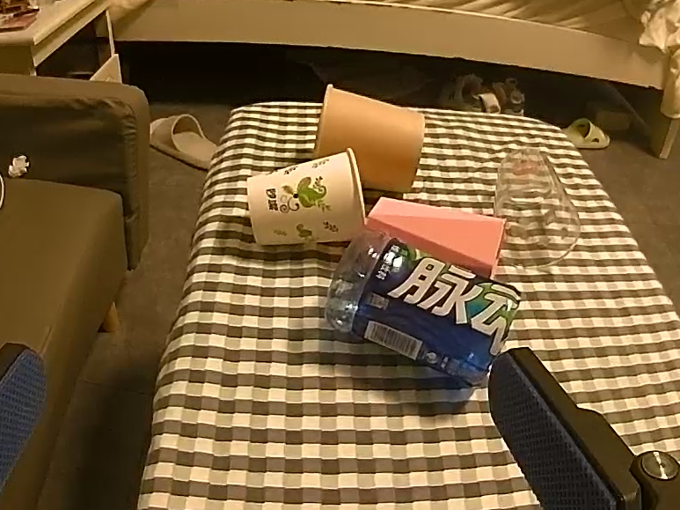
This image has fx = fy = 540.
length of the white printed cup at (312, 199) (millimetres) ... 80
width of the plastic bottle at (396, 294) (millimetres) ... 59
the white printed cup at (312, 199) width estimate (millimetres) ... 56
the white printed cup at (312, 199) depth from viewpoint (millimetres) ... 376
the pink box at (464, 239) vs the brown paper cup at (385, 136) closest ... pink box
